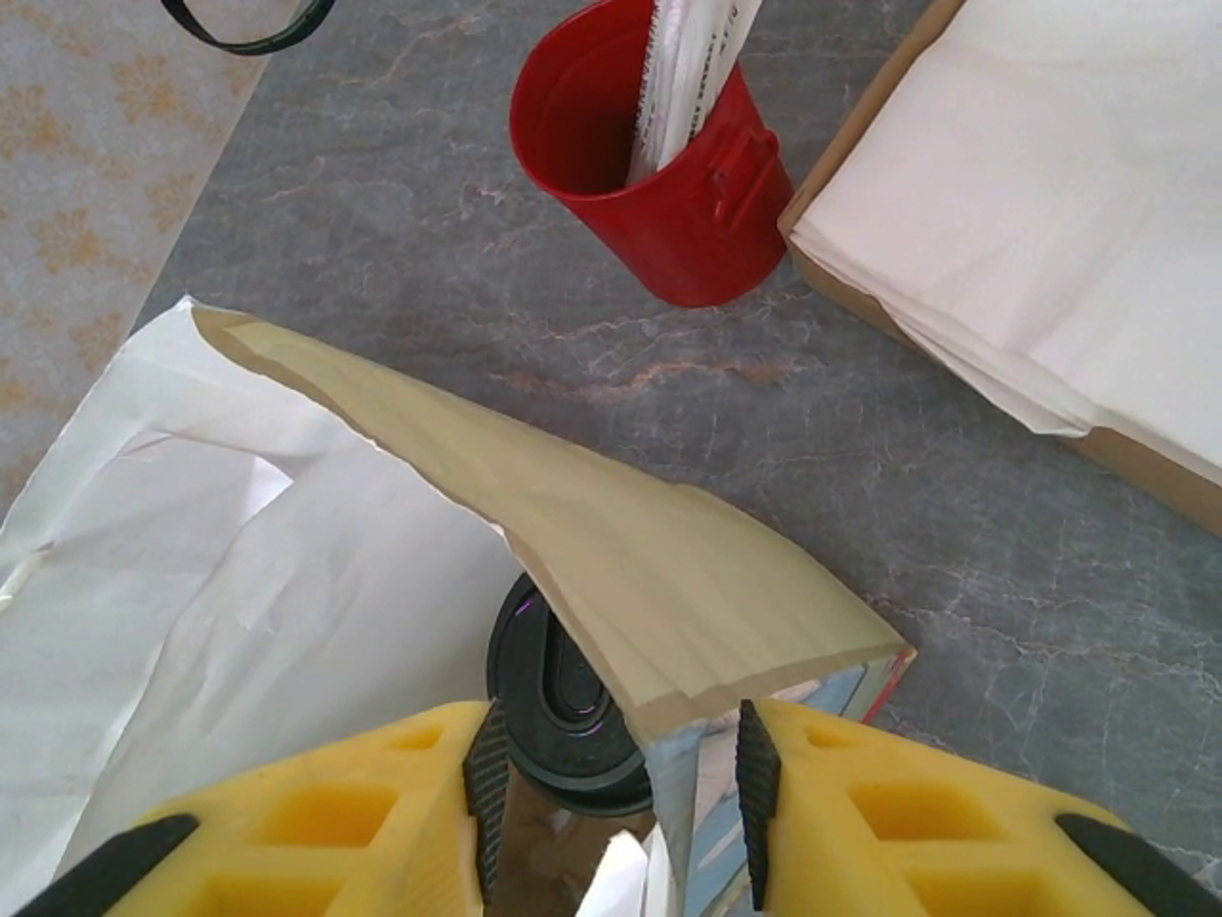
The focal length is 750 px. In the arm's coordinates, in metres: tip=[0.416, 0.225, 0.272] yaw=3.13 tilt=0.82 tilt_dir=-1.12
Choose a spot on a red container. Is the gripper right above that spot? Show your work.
Red container: at (694, 230)
Going straight down, the gripper lands at: (879, 676)
Gap right in the image ≈ -0.049 m
Gap up in the image ≈ 0.180 m
Image right, in the arm's axes = (cos(yaw), sin(yaw)) = (cos(3.13), sin(3.13)) = (-1.000, 0.012)
Image up, in the arm's axes = (-sin(yaw), cos(yaw)) = (-0.012, -1.000)
Move = gap right · image right + gap up · image up = -0.049 · (-1.000, 0.012) + 0.180 · (-0.012, -1.000) = (0.047, -0.181) m
Target = tip + move = (0.416, 0.225) + (0.047, -0.181) = (0.463, 0.044) m
Length of the move = √(0.047² + (-0.181)²) = 0.187 m
Lined up (within 0.02 m)? 0.187 ≥ 0.02, so no
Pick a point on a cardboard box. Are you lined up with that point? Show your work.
Cardboard box: at (1180, 488)
Going straight down, the gripper lands at: (879, 676)
Gap right in the image ≈ 0.108 m
Gap up in the image ≈ 0.064 m
Image right, in the arm's axes = (cos(yaw), sin(yaw)) = (cos(3.13), sin(3.13)) = (-1.000, 0.012)
Image up, in the arm's axes = (-sin(yaw), cos(yaw)) = (-0.012, -1.000)
Move = gap right · image right + gap up · image up = 0.108 · (-1.000, 0.012) + 0.064 · (-0.012, -1.000) = (-0.109, -0.063) m
Target = tip + move = (0.416, 0.225) + (-0.109, -0.063) = (0.307, 0.162) m
Length of the move = √((-0.109)² + (-0.063)²) = 0.126 m
Lined up (within 0.02 m)? 0.126 ≥ 0.02, so no
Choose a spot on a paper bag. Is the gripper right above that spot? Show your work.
Paper bag: at (264, 549)
Going straight down, the gripper lands at: (879, 676)
Gap right in the image ≈ -0.123 m
Gap up in the image ≈ 0.036 m
Image right, in the arm's axes = (cos(yaw), sin(yaw)) = (cos(3.13), sin(3.13)) = (-1.000, 0.012)
Image up, in the arm's axes = (-sin(yaw), cos(yaw)) = (-0.012, -1.000)
Move = gap right · image right + gap up · image up = -0.123 · (-1.000, 0.012) + 0.036 · (-0.012, -1.000) = (0.123, -0.037) m
Target = tip + move = (0.416, 0.225) + (0.123, -0.037) = (0.539, 0.188) m
Length of the move = √(0.123² + (-0.037)²) = 0.128 m
Lined up (within 0.02 m)? 0.128 ≥ 0.02, so no
